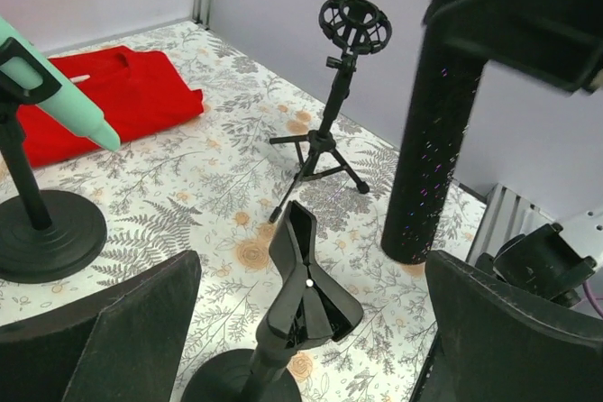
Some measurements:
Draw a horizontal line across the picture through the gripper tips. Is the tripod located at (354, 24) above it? yes
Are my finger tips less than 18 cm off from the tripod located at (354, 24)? no
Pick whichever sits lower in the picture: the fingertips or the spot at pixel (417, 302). the spot at pixel (417, 302)
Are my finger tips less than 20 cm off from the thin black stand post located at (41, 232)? no
